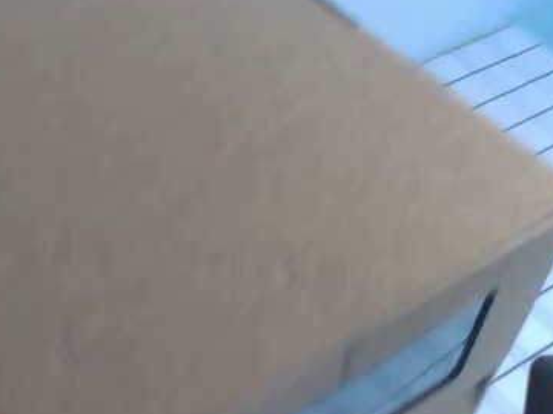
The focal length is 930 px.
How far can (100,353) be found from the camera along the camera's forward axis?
0.343 m

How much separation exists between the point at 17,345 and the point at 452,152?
8.50 inches

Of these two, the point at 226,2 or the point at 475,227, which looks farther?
the point at 226,2

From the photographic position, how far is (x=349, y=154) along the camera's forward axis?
0.432 m

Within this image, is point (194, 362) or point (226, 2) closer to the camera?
point (194, 362)

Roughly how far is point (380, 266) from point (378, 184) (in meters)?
0.048

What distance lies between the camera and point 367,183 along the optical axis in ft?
1.376

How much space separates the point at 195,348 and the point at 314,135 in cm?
13.4

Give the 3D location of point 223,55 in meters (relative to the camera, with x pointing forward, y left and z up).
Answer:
(0.475, 0.027, 0.077)

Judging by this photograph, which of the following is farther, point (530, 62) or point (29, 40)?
point (530, 62)

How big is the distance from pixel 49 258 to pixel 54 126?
0.261 ft

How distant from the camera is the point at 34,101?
0.438m

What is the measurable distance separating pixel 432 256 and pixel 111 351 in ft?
0.457

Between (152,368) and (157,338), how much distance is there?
1.4 centimetres

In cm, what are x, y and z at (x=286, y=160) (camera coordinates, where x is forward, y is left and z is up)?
(42.5, -0.5, 2.1)

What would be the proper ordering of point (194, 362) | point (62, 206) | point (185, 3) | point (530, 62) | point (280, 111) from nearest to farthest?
point (194, 362), point (62, 206), point (280, 111), point (185, 3), point (530, 62)

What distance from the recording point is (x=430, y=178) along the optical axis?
1.397 ft

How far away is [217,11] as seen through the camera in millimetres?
502

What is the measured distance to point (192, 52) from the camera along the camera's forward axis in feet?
1.559

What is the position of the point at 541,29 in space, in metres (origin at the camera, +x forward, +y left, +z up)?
(1.026, -0.286, 0.192)

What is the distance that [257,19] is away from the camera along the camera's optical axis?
500 mm

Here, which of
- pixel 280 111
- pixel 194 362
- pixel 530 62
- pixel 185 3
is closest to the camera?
pixel 194 362

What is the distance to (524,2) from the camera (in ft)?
3.183
